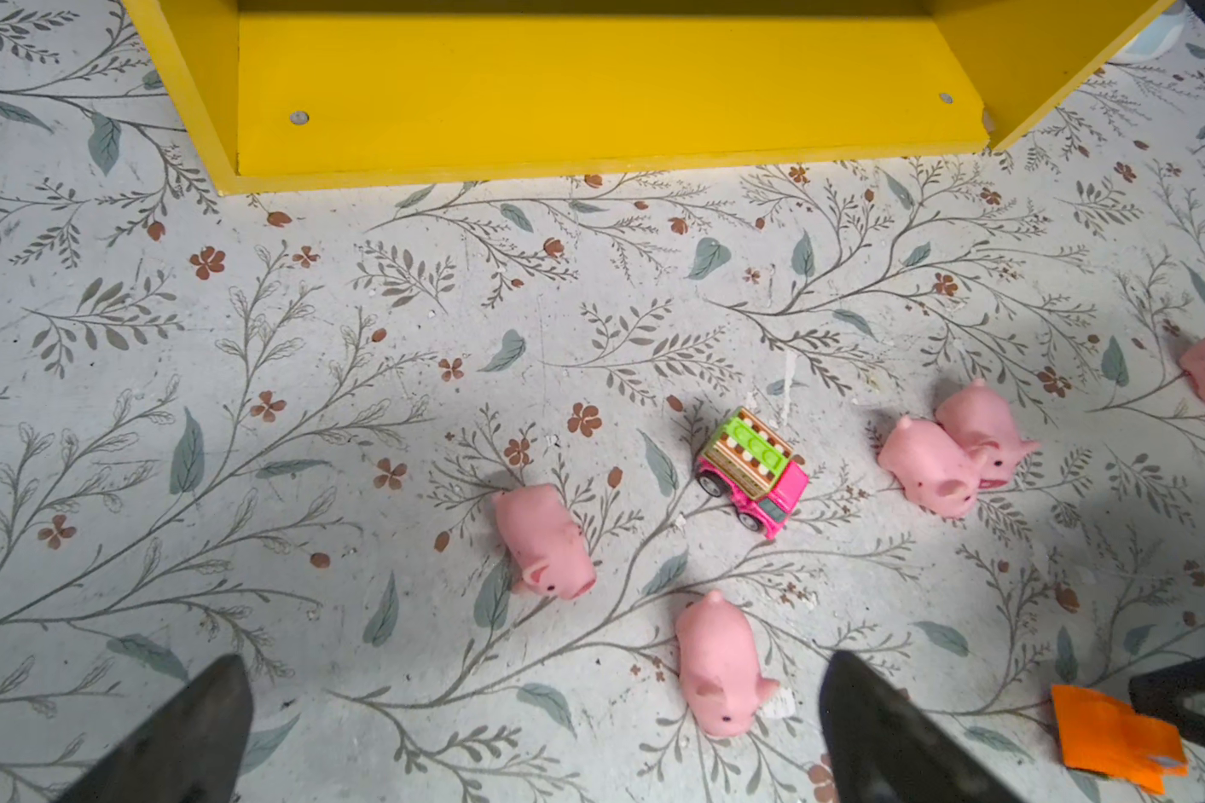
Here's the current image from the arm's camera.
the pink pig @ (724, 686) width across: 32 mm.
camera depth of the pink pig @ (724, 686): 216 mm.
